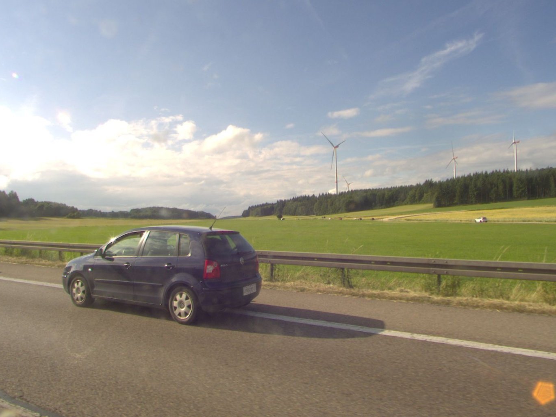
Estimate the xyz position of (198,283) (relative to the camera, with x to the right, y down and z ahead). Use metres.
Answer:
(-1.15, 1.04, 5.67)

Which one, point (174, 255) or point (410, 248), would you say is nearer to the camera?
point (174, 255)

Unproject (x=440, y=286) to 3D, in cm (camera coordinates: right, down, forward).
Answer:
(322, 149, 806)

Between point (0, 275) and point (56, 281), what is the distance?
251 cm

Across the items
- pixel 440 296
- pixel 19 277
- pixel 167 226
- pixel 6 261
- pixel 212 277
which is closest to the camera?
pixel 212 277

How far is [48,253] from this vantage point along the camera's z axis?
610 inches

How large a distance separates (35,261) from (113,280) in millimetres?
9751

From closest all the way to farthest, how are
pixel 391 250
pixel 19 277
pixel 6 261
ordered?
pixel 19 277 → pixel 6 261 → pixel 391 250

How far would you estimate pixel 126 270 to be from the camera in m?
6.35

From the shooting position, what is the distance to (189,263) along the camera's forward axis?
5.81 meters

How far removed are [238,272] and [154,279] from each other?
1.34m

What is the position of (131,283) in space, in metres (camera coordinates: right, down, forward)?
(-2.35, 1.15, 6.25)

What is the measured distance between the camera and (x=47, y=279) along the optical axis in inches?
401

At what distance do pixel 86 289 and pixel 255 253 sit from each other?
3.08 m

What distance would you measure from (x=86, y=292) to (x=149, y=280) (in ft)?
5.01

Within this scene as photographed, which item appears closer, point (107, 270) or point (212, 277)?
point (212, 277)

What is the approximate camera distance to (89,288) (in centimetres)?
692

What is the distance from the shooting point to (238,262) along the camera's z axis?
5.98 meters

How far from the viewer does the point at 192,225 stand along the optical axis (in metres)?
6.95

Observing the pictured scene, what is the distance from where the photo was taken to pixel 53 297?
7739 millimetres

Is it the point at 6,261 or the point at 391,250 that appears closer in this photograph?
the point at 6,261

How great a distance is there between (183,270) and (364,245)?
47892 millimetres

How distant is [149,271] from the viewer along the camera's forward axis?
6102mm
